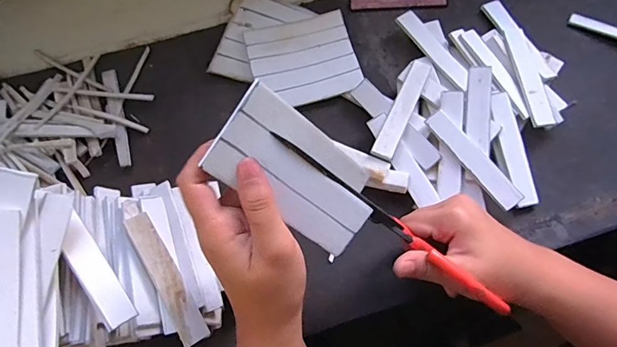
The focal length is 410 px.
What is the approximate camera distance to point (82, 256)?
0.281 m

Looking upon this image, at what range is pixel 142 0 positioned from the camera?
1.538 ft

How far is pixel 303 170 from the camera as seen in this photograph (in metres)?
0.254

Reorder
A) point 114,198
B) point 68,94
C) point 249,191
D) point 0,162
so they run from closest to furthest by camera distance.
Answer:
point 249,191 < point 114,198 < point 0,162 < point 68,94

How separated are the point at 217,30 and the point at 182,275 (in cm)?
26.7

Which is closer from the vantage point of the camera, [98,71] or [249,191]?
[249,191]

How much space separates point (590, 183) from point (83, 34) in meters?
0.546

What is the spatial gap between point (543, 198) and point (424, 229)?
146 millimetres

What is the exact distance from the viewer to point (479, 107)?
380 mm

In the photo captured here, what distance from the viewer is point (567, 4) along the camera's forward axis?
44.2 cm

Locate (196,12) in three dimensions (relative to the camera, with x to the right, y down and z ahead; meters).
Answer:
(-0.125, -0.179, 0.454)

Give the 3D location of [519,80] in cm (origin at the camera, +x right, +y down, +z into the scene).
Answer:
(20.5, -9.1, 39.7)

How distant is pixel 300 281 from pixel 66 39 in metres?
0.394

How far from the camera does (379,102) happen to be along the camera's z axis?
15.63 inches

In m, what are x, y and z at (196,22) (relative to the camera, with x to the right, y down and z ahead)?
(-0.124, -0.167, 0.451)

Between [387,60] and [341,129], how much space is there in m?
0.095

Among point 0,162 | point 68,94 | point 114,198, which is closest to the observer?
point 114,198

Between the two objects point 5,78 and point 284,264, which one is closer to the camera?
point 284,264

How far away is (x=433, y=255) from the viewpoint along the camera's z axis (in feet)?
0.882

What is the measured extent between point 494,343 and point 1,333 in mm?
506

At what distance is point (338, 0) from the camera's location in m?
0.457

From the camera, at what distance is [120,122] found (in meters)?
0.409

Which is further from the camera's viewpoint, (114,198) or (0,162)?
(0,162)
